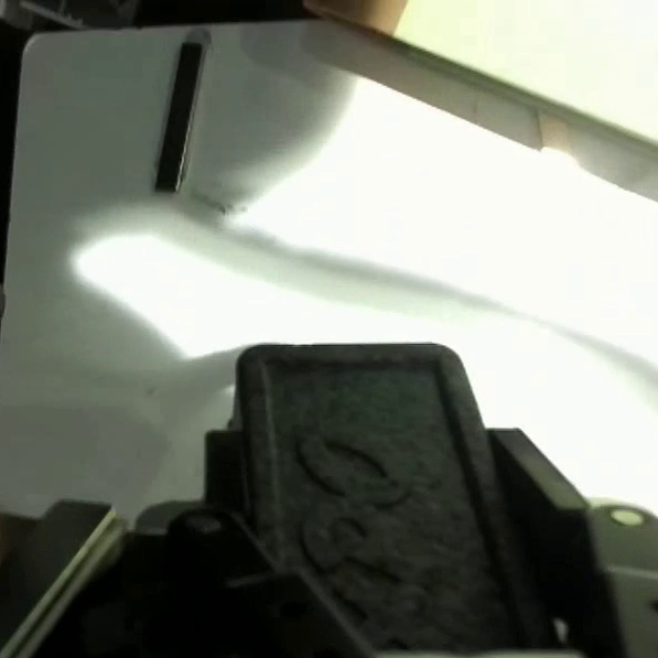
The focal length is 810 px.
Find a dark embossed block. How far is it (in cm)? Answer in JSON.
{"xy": [395, 524], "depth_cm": 14.3}
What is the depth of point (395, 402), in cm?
16.2
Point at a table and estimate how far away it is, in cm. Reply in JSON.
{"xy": [88, 331], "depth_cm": 33.1}
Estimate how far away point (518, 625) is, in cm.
13.1
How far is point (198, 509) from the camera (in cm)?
12.7
